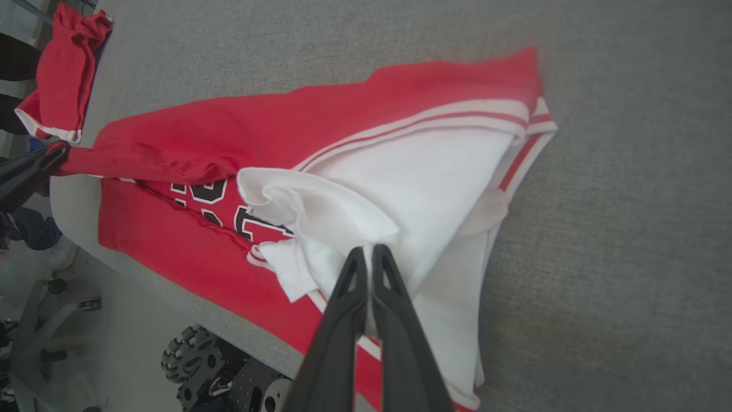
Of the pair the spot at pixel 445,20 and the spot at pixel 645,345, the one farther out is the spot at pixel 445,20.
The z-distance from the camera to the spot at pixel 251,139 is 0.18 m.
From the lens, the spot at pixel 441,303 is about 0.12 m away.
Measured from the camera, the closer of the spot at pixel 365,28 and the spot at pixel 606,284 is the spot at pixel 606,284.
